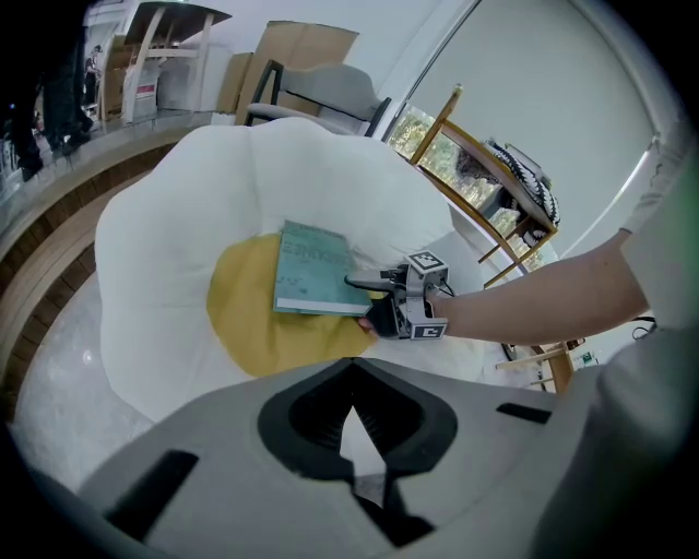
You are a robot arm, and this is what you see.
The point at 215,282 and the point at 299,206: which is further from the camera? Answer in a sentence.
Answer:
It would be the point at 299,206.
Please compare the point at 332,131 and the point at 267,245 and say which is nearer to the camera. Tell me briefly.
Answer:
The point at 267,245, by the look of it.
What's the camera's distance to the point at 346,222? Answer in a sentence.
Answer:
I'd say 45.6 cm.
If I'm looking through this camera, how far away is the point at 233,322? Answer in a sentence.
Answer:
The camera is 22.0 cm from the point at 233,322.
